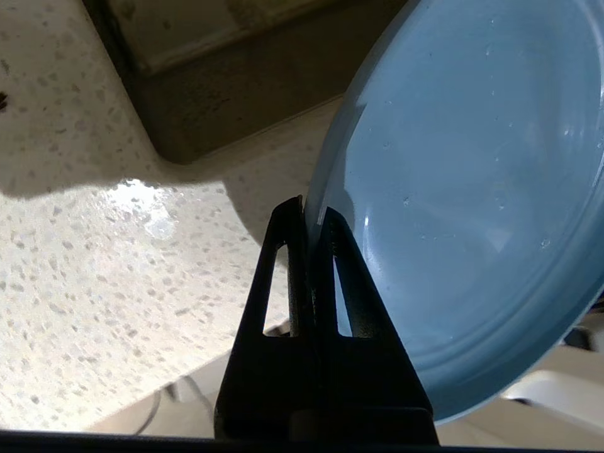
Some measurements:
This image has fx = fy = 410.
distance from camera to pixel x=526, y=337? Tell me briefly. Depth: 19.9 centimetres.
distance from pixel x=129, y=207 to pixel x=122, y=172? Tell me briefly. About 1.6 centimetres.
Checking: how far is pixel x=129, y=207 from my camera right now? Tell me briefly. Roughly 17.1 centimetres from the viewpoint.
